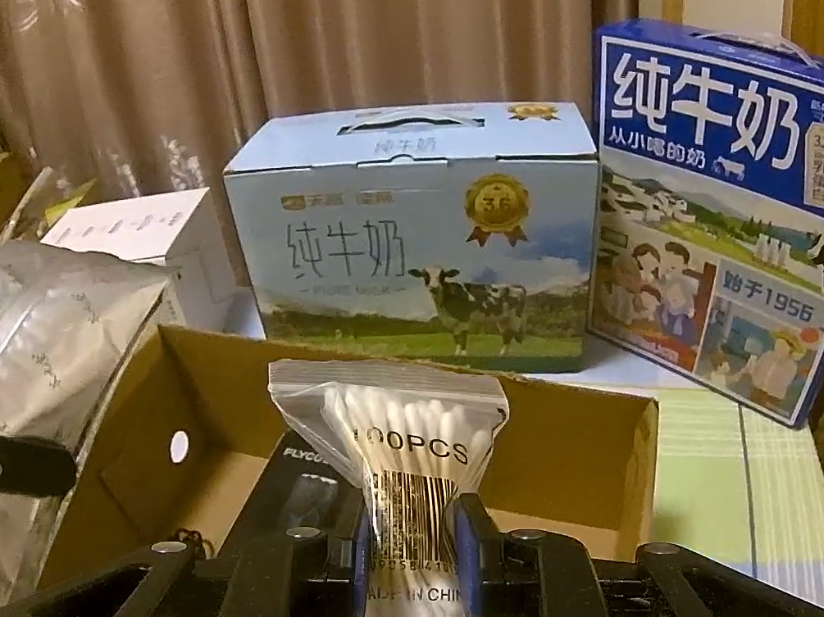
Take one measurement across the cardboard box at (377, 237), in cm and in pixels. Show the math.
True size ≈ 26.5 cm
Edge pixels: (239, 237), (591, 237)
Size in pixels = 591 - 239 = 352 px
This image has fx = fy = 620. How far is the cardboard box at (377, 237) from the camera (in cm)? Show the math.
Depth = focal length × true size / size in pixels = 620 × 26.5 / 352 = 46.7 cm
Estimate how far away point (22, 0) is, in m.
1.190
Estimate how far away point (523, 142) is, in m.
0.406
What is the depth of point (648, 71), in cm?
37.3
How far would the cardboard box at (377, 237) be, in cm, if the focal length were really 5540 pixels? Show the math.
Depth = focal length × true size / size in pixels = 5540 × 26.5 / 352 = 417.1 cm
